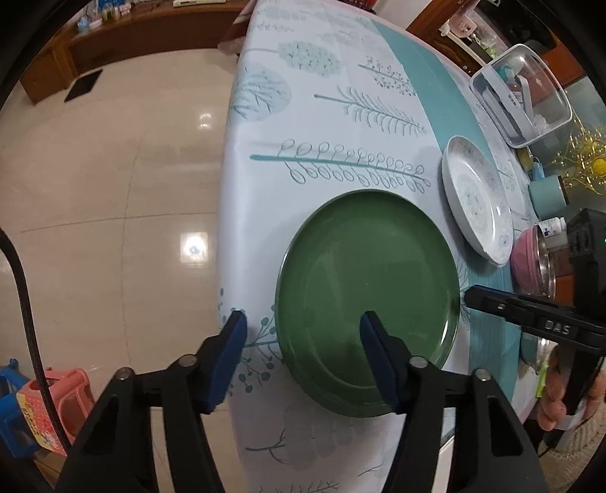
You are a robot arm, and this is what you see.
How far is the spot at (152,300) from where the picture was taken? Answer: I'd estimate 29.4 inches.
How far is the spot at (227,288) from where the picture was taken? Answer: I'd estimate 5.8 inches.
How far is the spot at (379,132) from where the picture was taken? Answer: I'd estimate 8.3 inches.
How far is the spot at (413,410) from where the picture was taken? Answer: I'd estimate 2.0 inches.
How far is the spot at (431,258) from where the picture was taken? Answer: I'd estimate 7.5 inches.
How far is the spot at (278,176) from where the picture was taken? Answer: I'd estimate 6.6 inches.
